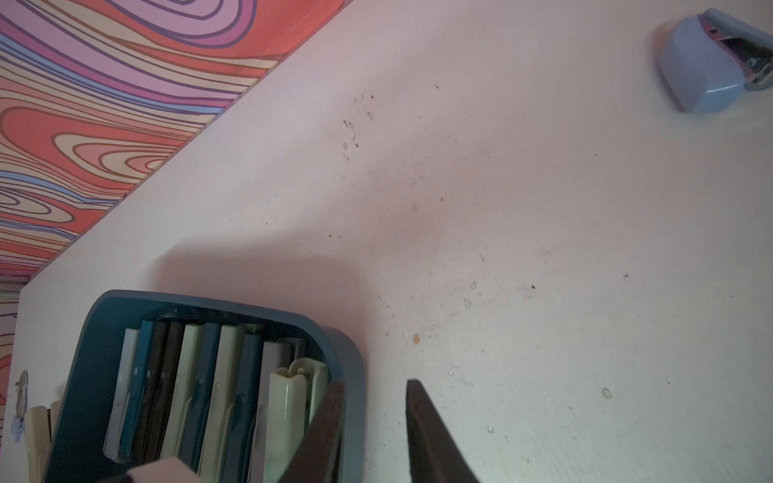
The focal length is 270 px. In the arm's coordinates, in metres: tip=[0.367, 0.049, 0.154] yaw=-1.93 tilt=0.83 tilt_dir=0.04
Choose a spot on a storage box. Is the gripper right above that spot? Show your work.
Storage box: pixel (91, 360)
Going straight down, the gripper lands at: (445, 357)
Gap right in the picture: about -0.402 m
Gap up in the picture: about -0.015 m
Picture right, in the arm's axes = (cos(yaw), sin(yaw)) = (cos(-1.93), sin(-1.93)) = (-0.352, -0.936)
Picture up, in the arm's axes = (-sin(yaw), cos(yaw)) = (0.936, -0.352)
Move = gap right * picture right + gap up * picture up = -0.402 * (-0.352, -0.936) + (-0.015) * (0.936, -0.352) = (0.127, 0.382) m
Goal = tip + move = (0.367, 0.049) + (0.127, 0.382) = (0.494, 0.431) m
Length of the move = sqrt(0.127^2 + 0.382^2) = 0.403 m
Lined up (within 0.02 m)? 0.403 >= 0.02, so no
